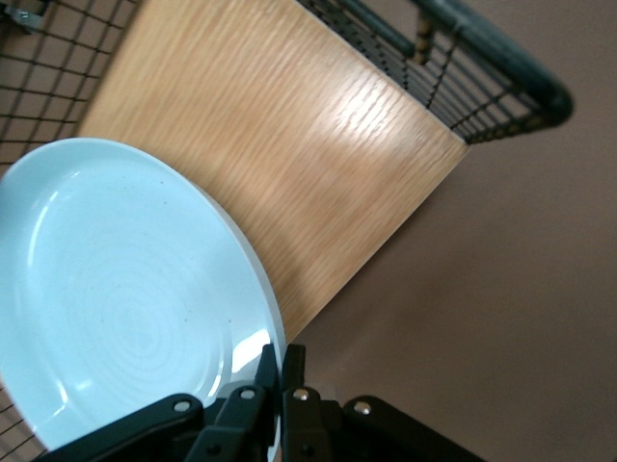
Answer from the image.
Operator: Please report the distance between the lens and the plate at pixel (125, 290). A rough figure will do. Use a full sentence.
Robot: The plate at pixel (125, 290) lies at roughly 0.18 m from the camera.
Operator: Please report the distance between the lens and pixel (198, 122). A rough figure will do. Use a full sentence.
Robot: Pixel (198, 122) lies at roughly 0.17 m from the camera.
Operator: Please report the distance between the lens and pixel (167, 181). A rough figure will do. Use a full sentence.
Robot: Pixel (167, 181) lies at roughly 0.15 m from the camera.
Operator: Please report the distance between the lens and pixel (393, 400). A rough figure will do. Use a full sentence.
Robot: Pixel (393, 400) lies at roughly 0.35 m from the camera.
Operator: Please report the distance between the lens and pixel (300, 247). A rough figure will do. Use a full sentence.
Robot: Pixel (300, 247) lies at roughly 0.17 m from the camera.
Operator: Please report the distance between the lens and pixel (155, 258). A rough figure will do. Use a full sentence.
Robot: Pixel (155, 258) lies at roughly 0.17 m from the camera.
